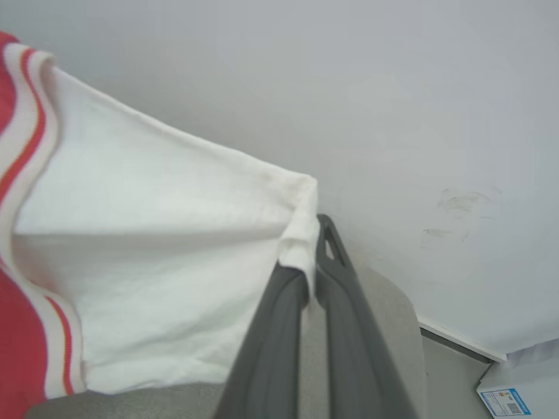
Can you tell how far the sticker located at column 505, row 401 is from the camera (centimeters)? approximately 68.9 centimetres
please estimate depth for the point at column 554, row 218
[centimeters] approximately 44.9 centimetres
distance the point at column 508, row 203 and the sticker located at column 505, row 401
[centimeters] approximately 61.8 centimetres
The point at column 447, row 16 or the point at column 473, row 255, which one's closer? the point at column 447, row 16
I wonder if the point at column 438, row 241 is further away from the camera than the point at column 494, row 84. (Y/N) Y
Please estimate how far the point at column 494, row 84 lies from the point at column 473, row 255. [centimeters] approximately 36.2 centimetres
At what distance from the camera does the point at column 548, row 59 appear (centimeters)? approximately 31.3 centimetres
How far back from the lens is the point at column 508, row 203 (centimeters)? approximately 46.0 centimetres
